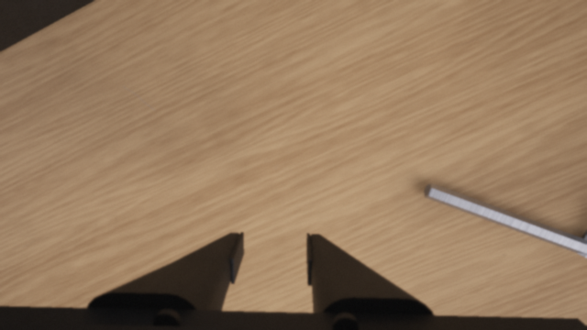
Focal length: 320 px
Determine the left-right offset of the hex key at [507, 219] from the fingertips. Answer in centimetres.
10.2 centimetres to the right
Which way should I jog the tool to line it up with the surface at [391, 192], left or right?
right
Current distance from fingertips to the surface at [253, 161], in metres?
0.046 metres
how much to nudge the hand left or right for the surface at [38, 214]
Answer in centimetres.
11.8 centimetres to the left
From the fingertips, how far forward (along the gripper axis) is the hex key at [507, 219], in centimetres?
3.0 centimetres
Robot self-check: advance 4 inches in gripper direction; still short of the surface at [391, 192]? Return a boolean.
false
